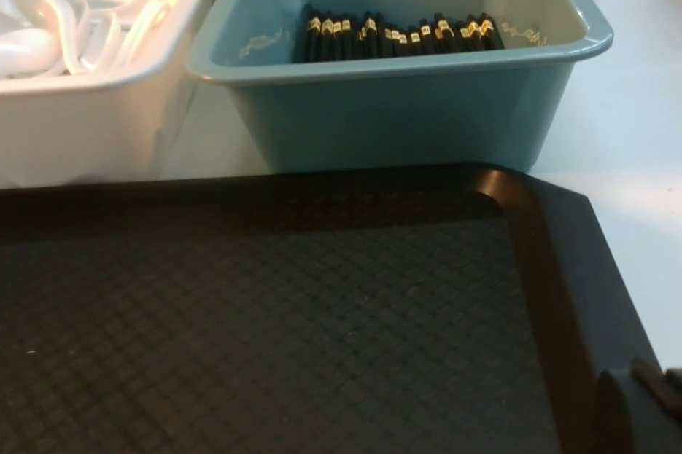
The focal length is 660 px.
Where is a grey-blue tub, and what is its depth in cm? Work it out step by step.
Location: (397, 116)
Edge pixels: (191, 72), (570, 72)
Size in the image = 570 − 191 = 379 px
Actual size ≈ 20.4 cm
Depth = focal length × actual size / size in the image = 660 × 20.4 / 379 = 35.5 cm
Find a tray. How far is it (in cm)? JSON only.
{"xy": [215, 334], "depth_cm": 31.9}
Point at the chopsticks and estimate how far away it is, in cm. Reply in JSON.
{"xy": [397, 32], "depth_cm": 57.1}
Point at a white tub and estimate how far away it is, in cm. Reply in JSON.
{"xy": [47, 131], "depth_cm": 38.3}
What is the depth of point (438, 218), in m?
0.377
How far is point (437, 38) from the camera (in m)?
0.553
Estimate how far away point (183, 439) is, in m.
0.274
